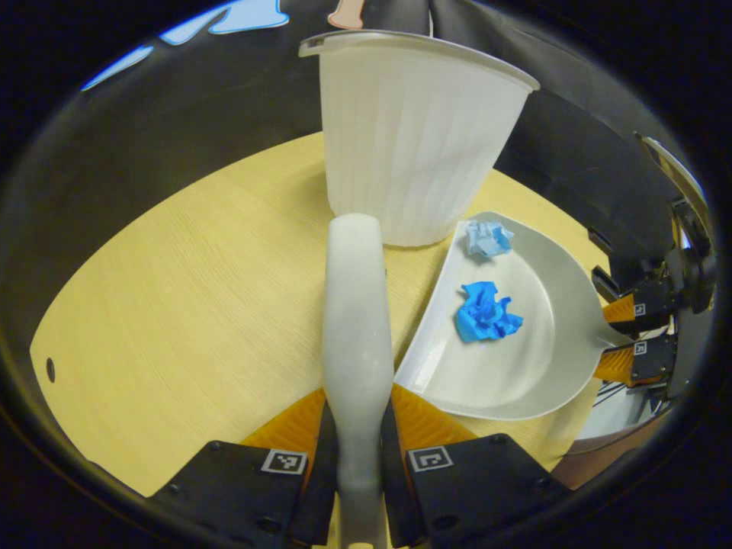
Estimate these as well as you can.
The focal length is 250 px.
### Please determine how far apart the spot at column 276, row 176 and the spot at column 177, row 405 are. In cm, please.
approx. 40.6 centimetres

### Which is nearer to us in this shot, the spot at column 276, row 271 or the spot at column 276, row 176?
the spot at column 276, row 271

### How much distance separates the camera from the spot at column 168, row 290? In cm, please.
approx. 22.9 centimetres

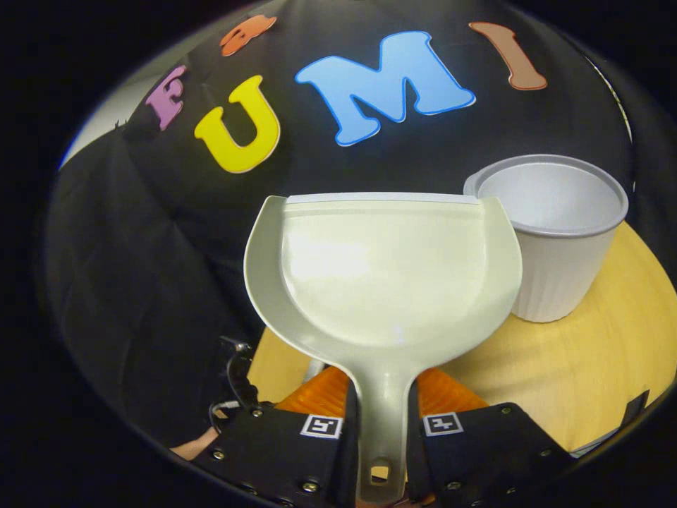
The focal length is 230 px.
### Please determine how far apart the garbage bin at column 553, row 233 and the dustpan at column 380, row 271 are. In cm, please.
approx. 17.5 centimetres

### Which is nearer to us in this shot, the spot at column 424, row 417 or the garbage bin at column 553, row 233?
the spot at column 424, row 417

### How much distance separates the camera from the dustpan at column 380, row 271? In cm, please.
approx. 15.6 centimetres

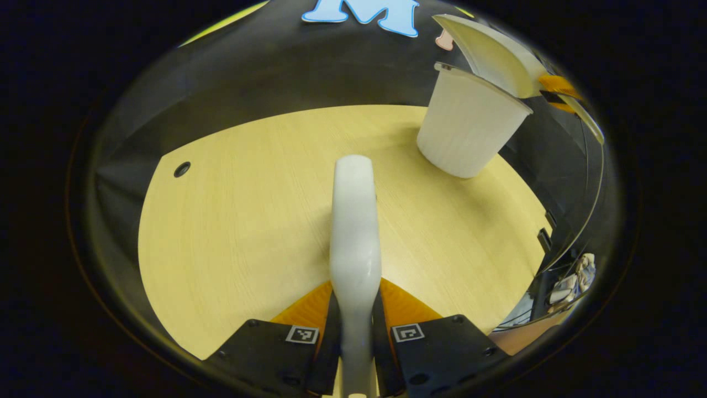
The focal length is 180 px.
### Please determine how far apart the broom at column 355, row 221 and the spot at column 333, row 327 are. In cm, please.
approx. 8.3 centimetres

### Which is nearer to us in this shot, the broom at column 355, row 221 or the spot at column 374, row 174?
the broom at column 355, row 221

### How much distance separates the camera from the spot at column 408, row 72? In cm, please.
approx. 43.4 centimetres

